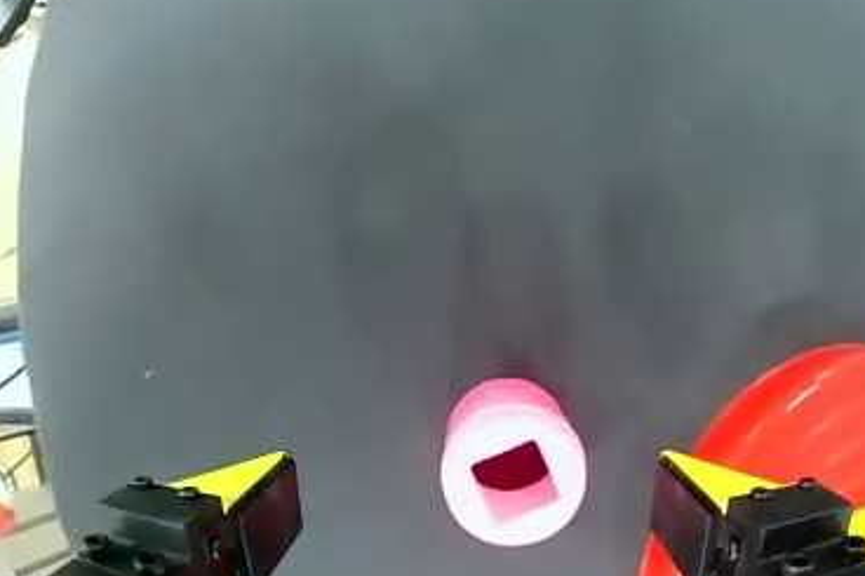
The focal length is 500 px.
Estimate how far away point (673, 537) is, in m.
0.086
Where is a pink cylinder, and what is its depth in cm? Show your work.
Position in the image: (515, 466)
Edges: (445, 495), (572, 432)
Span in the image = √((572 − 445)² + (495 − 432)²) = 142 px
True span ≈ 3.2 cm
Distance = focal length × true span ÷ span in the image = 500 × 3.2 ÷ 142 = 11.3 cm
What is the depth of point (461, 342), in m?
0.162
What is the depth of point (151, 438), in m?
0.159
